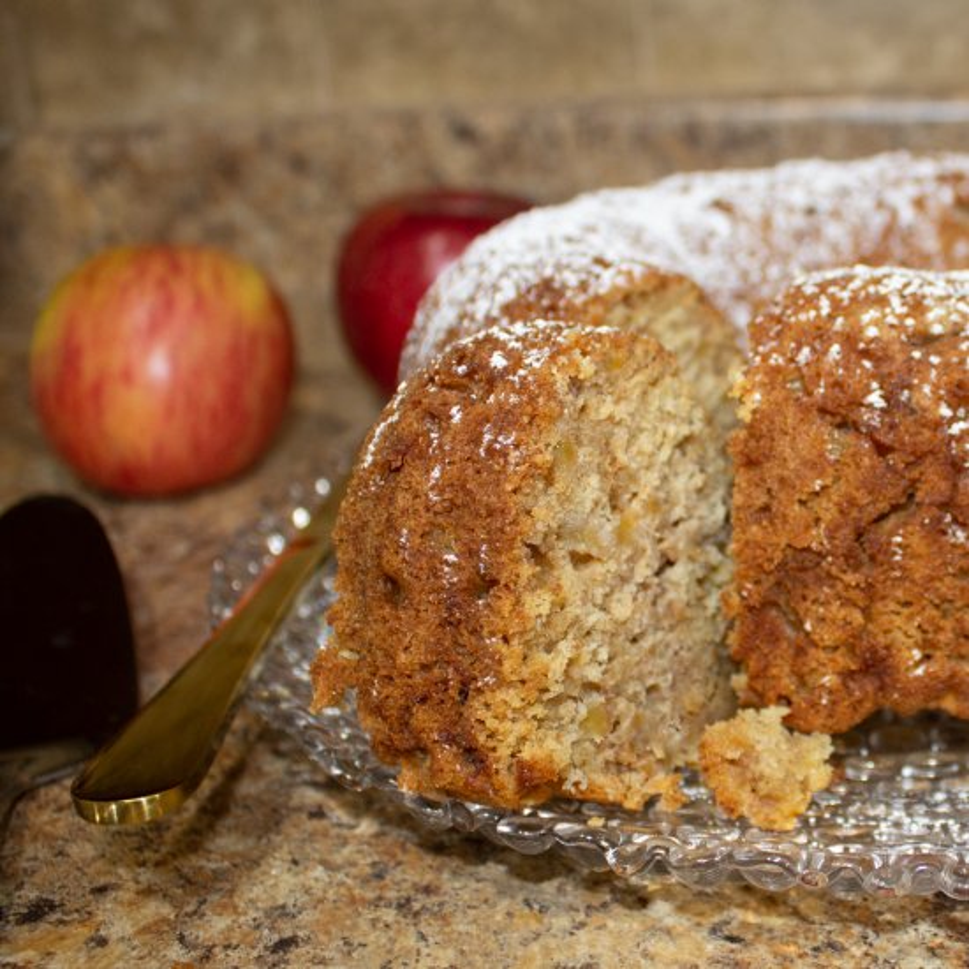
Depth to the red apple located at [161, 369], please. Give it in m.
0.626 m from the camera.

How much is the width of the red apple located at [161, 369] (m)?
0.079 m, roughly.

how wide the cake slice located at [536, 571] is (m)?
Somewhere near 0.076 m.

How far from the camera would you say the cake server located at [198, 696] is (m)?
0.451 m.

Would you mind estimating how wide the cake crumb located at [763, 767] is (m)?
0.026 m wide.

